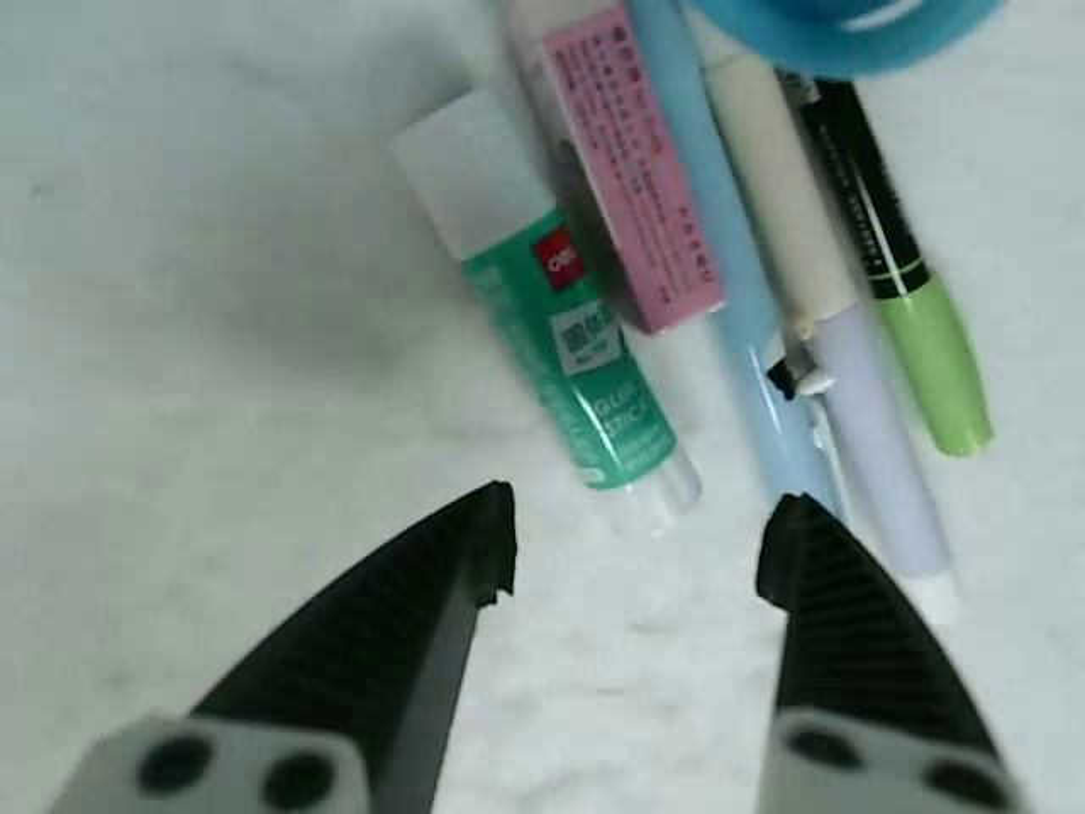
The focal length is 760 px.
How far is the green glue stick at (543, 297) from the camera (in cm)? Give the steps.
Physical size ≈ 8.8 cm
Edges: (437, 111), (671, 522)
Size in pixels = √((671 − 437)² + (522 − 111)²) = 473 px
Distance from the camera = focal length × physical size ÷ size in pixels = 760 × 8.8 ÷ 473 = 14.1 cm
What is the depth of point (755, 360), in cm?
15.3
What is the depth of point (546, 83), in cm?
13.1
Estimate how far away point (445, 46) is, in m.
0.14
